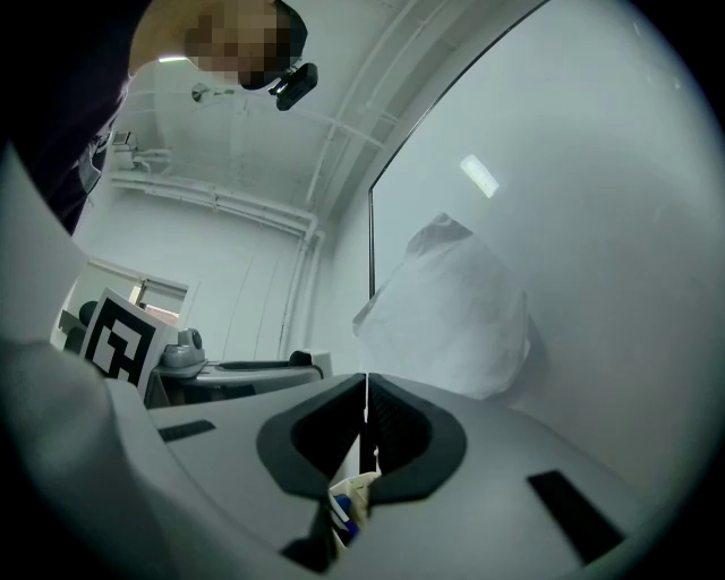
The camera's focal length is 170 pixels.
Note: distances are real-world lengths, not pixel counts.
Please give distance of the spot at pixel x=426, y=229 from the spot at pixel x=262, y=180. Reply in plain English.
Roughly 303.4 centimeters.
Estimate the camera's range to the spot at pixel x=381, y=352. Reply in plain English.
Roughly 27.5 centimeters.
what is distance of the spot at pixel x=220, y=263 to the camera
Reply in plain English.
The spot at pixel x=220, y=263 sits about 166.6 centimeters away.
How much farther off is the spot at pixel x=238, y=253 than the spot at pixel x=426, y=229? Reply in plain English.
It's 161.0 centimeters deeper.
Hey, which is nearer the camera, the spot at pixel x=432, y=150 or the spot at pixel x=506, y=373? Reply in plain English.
Closer: the spot at pixel x=506, y=373
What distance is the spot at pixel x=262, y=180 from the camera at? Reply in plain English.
214.9 centimeters.
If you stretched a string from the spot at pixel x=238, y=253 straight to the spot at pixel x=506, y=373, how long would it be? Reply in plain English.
Estimated: 245.4 centimeters.
